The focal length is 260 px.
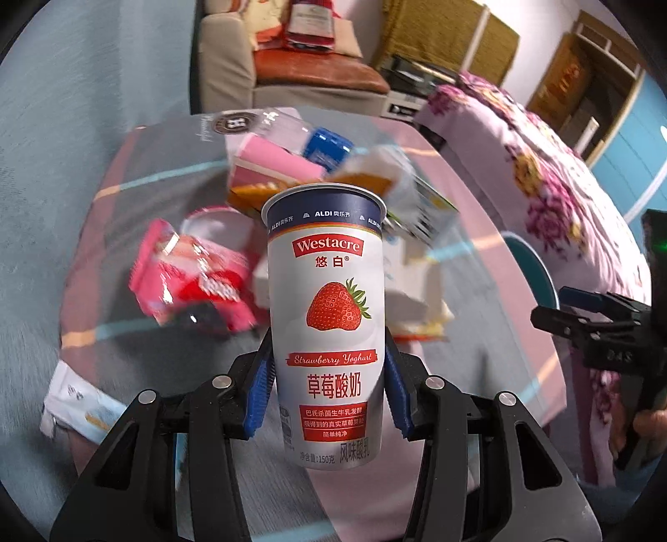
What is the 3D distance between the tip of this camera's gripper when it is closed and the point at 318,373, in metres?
0.05

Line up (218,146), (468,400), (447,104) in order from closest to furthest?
(468,400), (218,146), (447,104)

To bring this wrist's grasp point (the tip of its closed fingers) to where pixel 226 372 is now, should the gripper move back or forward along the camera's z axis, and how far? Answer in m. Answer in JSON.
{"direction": "forward", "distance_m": 0.044}

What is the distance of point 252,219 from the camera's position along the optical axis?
0.740ft

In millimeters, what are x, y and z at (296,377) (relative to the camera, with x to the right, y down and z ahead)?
(-11, 39, 87)

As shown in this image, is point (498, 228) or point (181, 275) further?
point (498, 228)

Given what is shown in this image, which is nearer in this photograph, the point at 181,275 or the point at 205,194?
the point at 181,275

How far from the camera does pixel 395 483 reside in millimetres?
150

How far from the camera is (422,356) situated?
21.4 centimetres

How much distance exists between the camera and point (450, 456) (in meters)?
0.04

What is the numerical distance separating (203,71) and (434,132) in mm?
908

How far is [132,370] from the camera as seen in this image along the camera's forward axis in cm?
15.3

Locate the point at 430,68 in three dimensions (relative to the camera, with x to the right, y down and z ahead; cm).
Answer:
(64.2, -126.9, 112.4)

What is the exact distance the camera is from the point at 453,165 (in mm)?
694

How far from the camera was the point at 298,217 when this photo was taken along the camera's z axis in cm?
9.3

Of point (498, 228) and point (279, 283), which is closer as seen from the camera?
point (279, 283)

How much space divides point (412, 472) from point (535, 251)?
0.59 m

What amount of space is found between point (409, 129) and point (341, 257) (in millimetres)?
505

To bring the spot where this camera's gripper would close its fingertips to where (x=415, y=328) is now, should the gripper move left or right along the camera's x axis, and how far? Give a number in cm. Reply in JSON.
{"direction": "right", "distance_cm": 6.2}

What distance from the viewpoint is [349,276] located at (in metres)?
0.09

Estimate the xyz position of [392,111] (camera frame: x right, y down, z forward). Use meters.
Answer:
(0.404, -0.998, 1.330)

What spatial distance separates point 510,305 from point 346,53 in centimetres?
148.2

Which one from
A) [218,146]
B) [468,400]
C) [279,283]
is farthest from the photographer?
[218,146]

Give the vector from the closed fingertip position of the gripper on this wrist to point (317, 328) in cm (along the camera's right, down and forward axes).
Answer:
(-0.3, -1.5, -4.4)

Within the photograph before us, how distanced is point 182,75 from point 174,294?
2.801 feet

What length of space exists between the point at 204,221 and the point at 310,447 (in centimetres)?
20.7

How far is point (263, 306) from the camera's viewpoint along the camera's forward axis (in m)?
0.20
